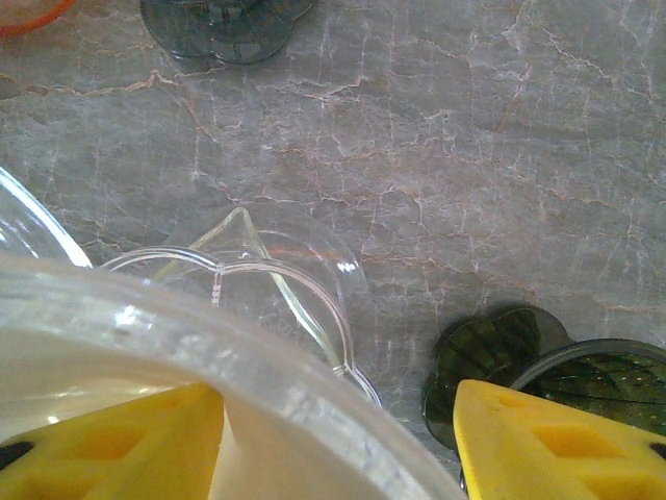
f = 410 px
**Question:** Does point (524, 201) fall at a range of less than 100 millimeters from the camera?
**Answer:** no

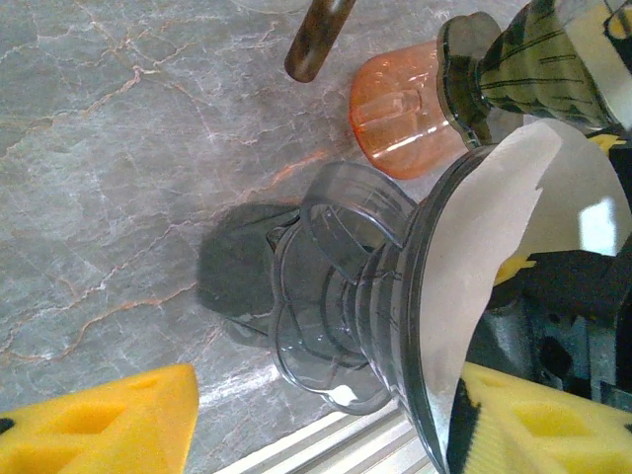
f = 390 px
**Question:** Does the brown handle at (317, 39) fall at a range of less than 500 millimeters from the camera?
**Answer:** yes

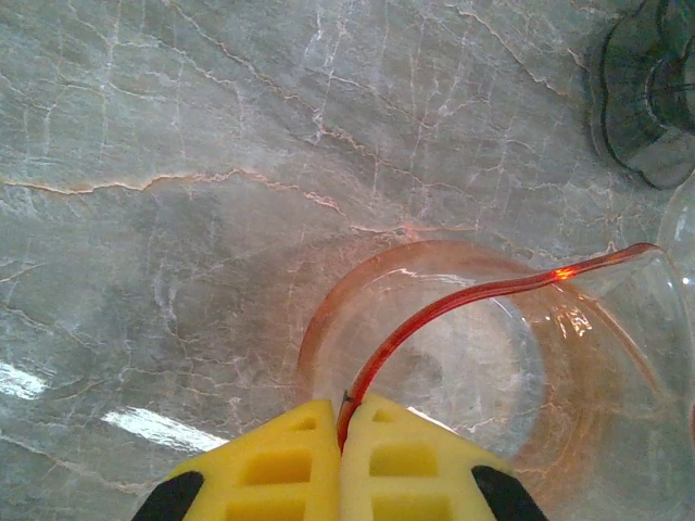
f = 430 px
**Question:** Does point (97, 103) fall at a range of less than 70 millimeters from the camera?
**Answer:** no

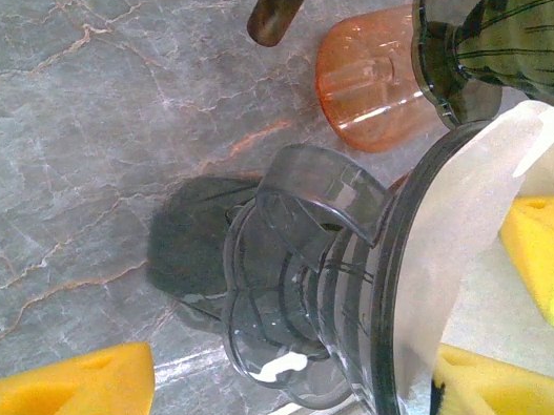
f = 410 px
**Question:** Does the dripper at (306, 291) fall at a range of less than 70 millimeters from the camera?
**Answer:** no

